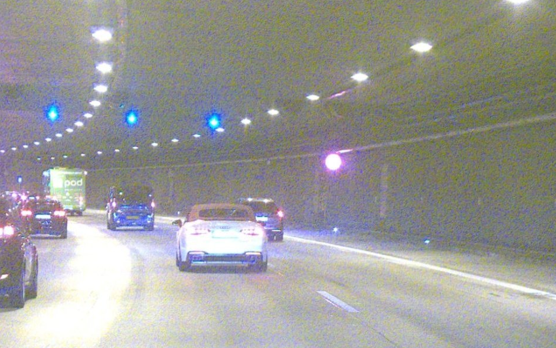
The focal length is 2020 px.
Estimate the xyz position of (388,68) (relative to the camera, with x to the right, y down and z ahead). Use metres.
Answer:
(2.90, -2.73, 53.10)

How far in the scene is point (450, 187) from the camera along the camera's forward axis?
225 feet

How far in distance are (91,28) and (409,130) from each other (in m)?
34.3

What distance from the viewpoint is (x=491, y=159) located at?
6178 centimetres

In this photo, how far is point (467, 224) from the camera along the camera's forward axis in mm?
65329

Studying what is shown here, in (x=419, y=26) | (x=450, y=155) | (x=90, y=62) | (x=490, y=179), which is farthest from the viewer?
(x=450, y=155)

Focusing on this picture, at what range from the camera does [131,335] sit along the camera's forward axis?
22.5m

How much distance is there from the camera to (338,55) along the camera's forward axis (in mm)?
49296

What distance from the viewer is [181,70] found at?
190 ft

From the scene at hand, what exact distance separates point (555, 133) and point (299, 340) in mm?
31866

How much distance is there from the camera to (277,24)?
4089 cm

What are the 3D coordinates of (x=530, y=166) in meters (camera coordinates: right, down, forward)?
(6.96, -0.20, 55.90)

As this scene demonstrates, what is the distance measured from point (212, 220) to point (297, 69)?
50.0ft

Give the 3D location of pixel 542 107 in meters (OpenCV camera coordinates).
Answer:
(6.86, -1.72, 52.65)

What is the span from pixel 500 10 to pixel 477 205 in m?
27.8

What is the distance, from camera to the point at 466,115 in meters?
63.5

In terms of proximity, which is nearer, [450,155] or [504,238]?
[504,238]

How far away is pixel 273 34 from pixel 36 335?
22.1 meters

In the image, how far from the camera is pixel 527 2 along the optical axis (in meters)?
34.8

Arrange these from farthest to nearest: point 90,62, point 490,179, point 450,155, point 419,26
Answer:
point 450,155, point 490,179, point 90,62, point 419,26

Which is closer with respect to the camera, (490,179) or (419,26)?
(419,26)

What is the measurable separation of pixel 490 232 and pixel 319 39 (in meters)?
18.4
